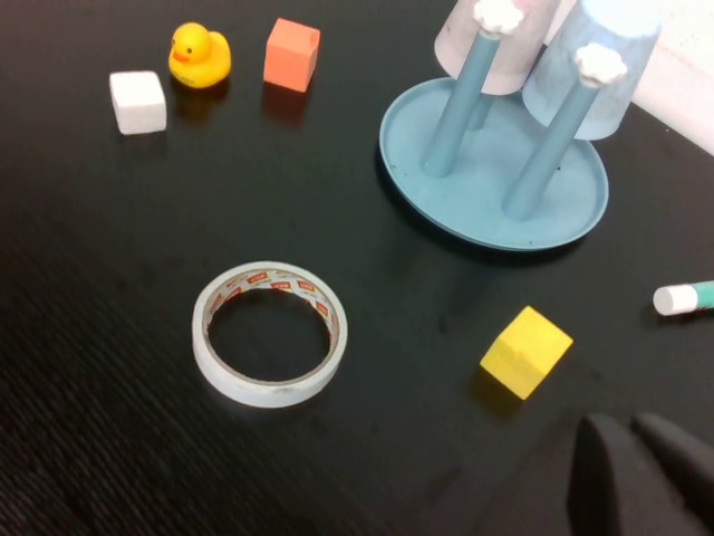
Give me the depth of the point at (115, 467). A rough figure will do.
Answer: 32 cm
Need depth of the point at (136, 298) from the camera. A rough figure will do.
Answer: 37 cm
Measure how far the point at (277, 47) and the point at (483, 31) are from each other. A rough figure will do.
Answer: 15 cm
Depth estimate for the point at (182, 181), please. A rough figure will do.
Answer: 42 cm
